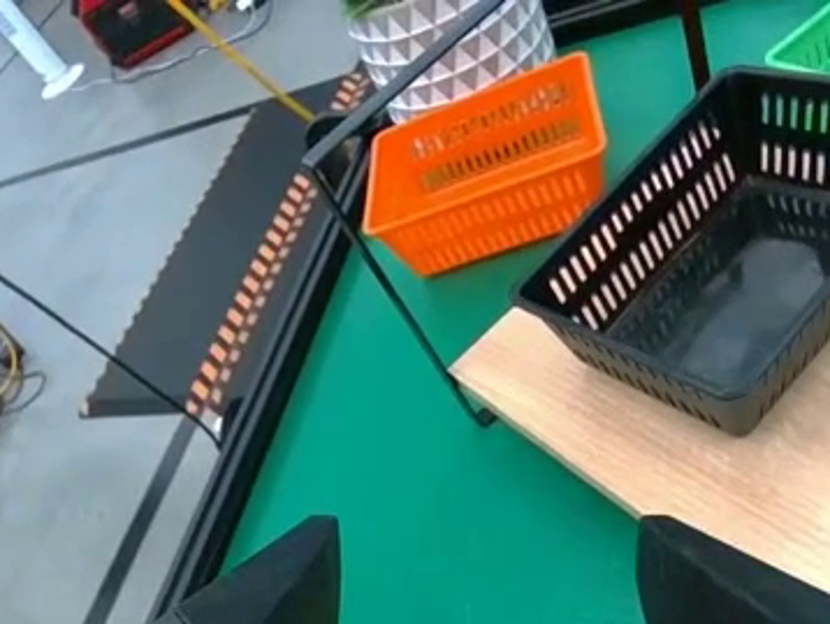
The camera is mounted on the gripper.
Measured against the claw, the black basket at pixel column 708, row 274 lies right.
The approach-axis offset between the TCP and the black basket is 26.1 cm.
